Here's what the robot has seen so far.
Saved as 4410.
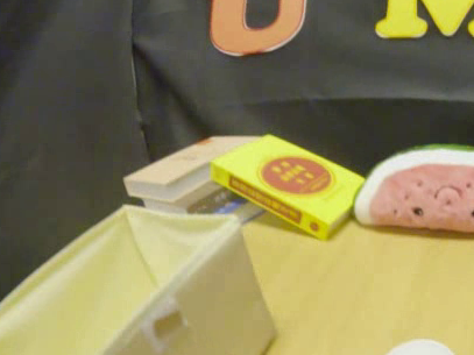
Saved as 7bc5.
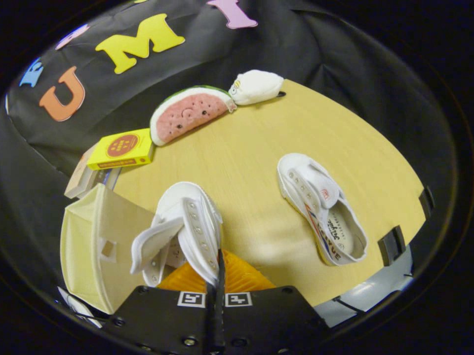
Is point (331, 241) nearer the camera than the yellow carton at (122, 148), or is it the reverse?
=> point (331, 241)
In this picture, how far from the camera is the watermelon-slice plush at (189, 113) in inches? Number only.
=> 16.8
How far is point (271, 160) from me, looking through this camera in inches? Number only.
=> 13.5
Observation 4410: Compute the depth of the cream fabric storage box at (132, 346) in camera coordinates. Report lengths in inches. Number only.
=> 9.1
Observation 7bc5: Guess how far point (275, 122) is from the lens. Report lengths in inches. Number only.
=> 16.5
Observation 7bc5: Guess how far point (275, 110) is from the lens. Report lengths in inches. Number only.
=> 17.9
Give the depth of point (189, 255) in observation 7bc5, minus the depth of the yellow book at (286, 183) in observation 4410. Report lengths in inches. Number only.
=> -21.9
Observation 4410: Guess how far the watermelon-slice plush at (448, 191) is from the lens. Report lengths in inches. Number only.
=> 19.0
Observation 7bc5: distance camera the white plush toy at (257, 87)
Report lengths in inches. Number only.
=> 16.3
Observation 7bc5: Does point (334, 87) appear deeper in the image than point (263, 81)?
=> Yes
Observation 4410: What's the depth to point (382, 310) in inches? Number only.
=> 15.4
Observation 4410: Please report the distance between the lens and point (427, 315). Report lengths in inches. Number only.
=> 14.1
